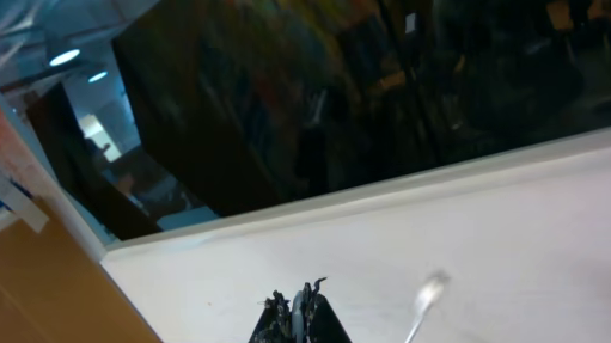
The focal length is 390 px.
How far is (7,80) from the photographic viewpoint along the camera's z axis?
949 millimetres

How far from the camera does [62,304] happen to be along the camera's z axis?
102.0 centimetres

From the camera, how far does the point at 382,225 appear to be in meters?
0.658

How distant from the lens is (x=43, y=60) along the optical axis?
867 millimetres

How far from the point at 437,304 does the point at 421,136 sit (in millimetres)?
303

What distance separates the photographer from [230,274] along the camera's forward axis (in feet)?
2.955

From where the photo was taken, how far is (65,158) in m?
1.018

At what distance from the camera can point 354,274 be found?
0.740 m

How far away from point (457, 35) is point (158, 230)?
2.739ft

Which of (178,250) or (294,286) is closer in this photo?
(294,286)

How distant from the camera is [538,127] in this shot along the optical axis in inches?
22.66

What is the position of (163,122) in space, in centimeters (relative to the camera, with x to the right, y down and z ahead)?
(-30.7, -10.5, 82.6)

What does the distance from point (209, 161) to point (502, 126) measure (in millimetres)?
555

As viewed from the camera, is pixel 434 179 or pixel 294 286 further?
pixel 294 286

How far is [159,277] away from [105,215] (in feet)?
0.787

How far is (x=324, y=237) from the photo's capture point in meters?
0.723

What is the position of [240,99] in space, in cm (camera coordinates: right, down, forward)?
(-12.2, -13.4, 72.8)

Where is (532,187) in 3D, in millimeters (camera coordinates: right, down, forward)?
(303, 21, 531)

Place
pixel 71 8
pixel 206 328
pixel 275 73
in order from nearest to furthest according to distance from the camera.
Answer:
pixel 275 73, pixel 71 8, pixel 206 328

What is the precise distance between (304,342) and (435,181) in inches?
22.06

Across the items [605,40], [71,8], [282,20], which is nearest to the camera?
[605,40]

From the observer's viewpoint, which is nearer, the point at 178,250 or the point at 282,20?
the point at 282,20

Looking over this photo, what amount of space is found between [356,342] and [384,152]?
1.442 feet
